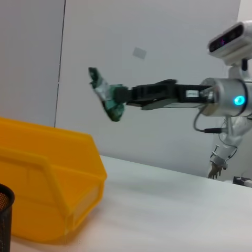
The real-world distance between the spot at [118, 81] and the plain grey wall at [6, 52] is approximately 11.0 inches.
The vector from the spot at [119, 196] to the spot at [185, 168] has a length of 10.2 inches.
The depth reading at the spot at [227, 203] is 24.2 inches.
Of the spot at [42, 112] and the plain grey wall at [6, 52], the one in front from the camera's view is the plain grey wall at [6, 52].
